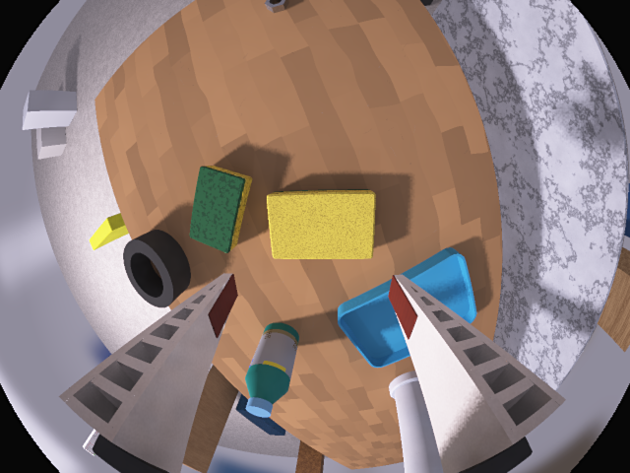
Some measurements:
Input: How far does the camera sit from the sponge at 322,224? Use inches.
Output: Seen from the camera, the sponge at 322,224 lies at a depth of 8.9 inches.
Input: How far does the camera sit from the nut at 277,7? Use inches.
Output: Seen from the camera, the nut at 277,7 lies at a depth of 6.1 inches.
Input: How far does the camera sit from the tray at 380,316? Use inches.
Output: Seen from the camera, the tray at 380,316 lies at a depth of 11.2 inches.
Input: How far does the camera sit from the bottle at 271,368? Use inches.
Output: Seen from the camera, the bottle at 271,368 lies at a depth of 8.9 inches.
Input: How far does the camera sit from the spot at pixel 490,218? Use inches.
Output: Seen from the camera, the spot at pixel 490,218 lies at a depth of 8.9 inches.
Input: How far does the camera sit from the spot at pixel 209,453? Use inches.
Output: Seen from the camera, the spot at pixel 209,453 lies at a depth of 38.9 inches.
